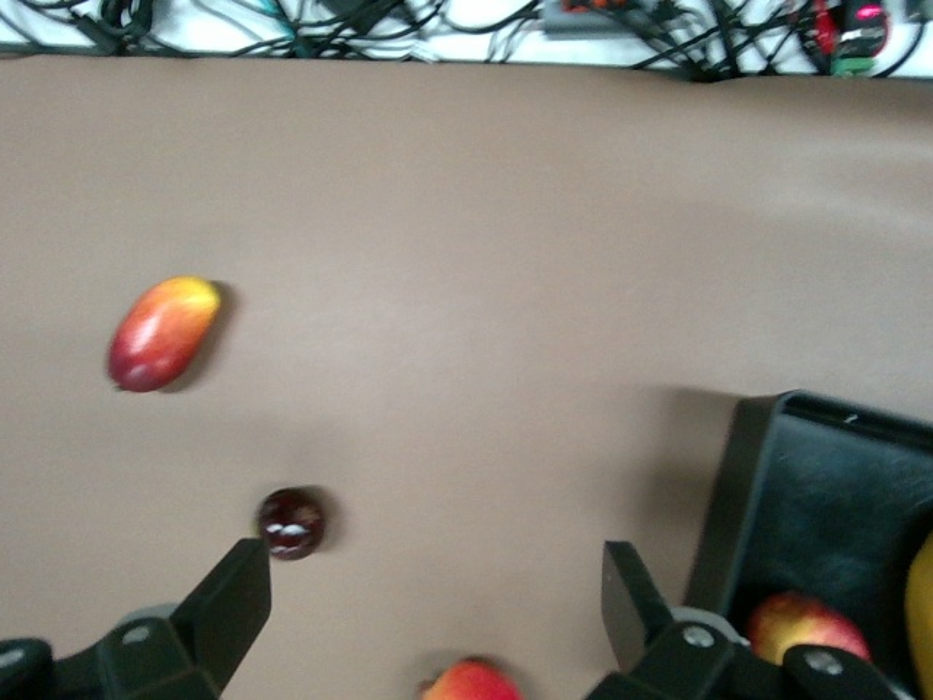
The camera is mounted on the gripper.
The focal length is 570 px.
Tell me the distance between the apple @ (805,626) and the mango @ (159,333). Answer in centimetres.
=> around 55.1 centimetres
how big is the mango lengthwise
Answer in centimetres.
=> around 12.0 centimetres
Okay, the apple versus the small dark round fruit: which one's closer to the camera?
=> the apple
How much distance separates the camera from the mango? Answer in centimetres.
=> around 48.0 centimetres
